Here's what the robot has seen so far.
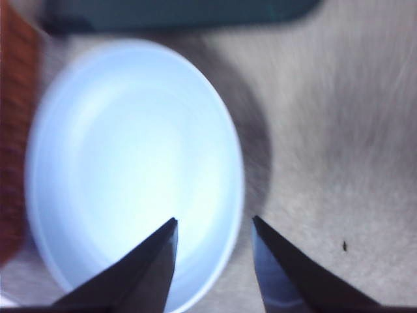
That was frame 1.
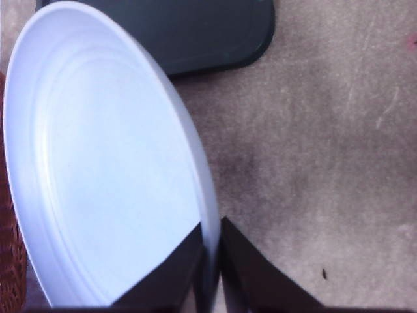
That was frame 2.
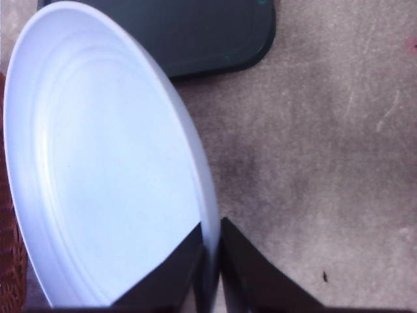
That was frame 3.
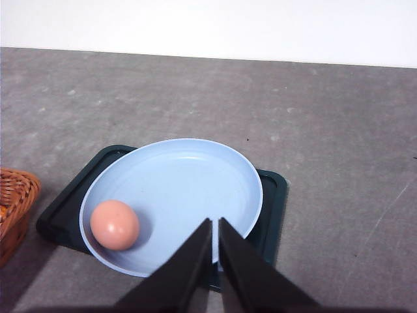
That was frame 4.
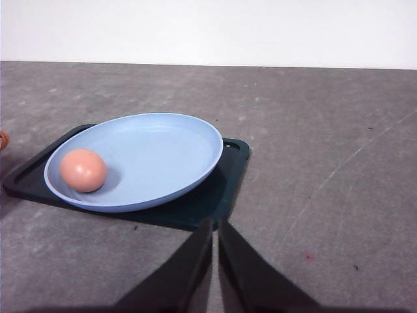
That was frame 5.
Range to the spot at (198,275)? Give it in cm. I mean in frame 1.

19.6 cm

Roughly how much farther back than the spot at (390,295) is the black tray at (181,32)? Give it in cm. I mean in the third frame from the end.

7.6 cm

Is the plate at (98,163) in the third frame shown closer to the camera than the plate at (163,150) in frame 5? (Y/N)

Y

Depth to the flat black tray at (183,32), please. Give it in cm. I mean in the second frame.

22.4 cm

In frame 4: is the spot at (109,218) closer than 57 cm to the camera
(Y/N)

Y

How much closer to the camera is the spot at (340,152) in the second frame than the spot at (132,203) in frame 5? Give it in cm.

10.1 cm

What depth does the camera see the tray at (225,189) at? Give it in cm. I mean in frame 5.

31.5 cm

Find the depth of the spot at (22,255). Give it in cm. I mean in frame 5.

26.1 cm

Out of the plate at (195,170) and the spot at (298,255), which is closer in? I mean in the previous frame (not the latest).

the spot at (298,255)

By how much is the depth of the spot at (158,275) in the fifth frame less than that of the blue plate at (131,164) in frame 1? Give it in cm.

15.9 cm

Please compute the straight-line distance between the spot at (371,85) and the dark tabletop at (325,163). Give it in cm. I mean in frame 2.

4.9 cm

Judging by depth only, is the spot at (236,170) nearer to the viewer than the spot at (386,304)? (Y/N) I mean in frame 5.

N

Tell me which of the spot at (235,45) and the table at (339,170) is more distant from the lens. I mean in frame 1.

the spot at (235,45)

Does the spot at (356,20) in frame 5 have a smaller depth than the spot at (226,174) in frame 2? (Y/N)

N

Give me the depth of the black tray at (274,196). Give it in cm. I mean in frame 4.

35.3 cm

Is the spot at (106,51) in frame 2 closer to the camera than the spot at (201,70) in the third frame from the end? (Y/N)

Y

